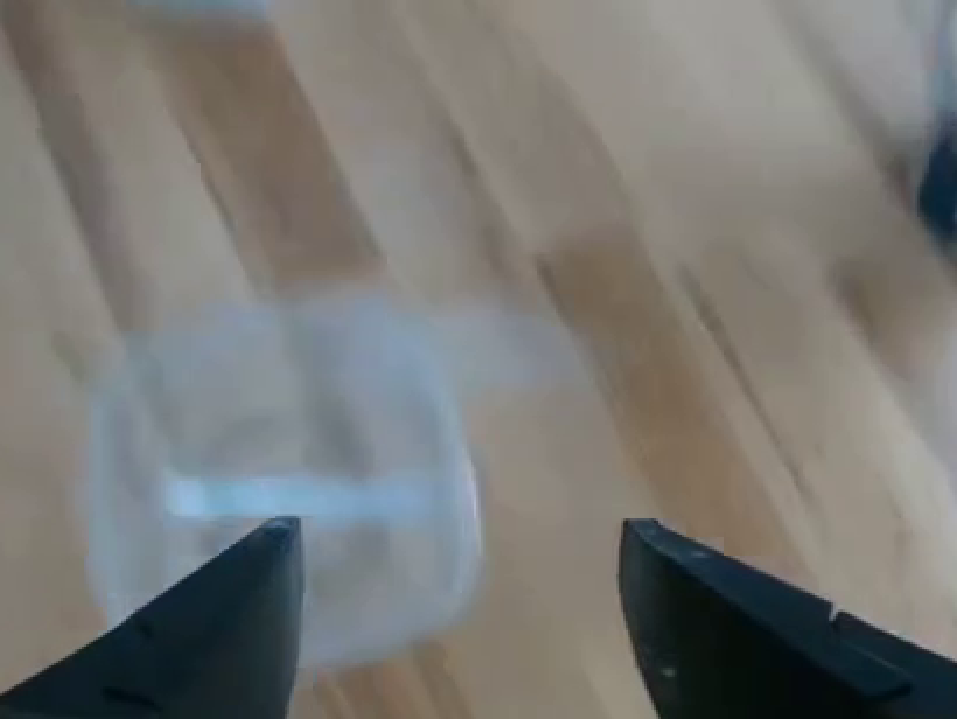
Measured left/right from the fingertips, the blurred cup @ (283,500) sits 4.4 cm left.
Looking down the gripper's axis, the fingertips are behind the blurred cup @ (283,500) by 10.8 cm.
